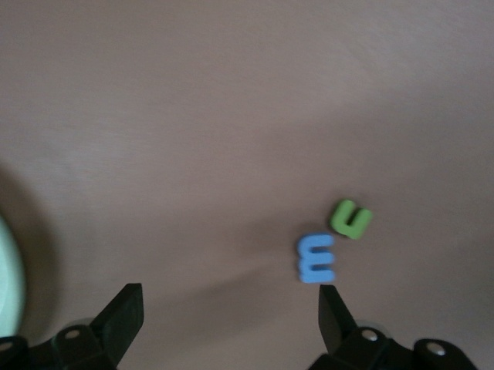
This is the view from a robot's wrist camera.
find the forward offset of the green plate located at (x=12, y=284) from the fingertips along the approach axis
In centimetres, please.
That'd be 3.6 centimetres.
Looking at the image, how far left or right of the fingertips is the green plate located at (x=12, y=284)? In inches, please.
For the green plate located at (x=12, y=284): 5.9 inches to the left.
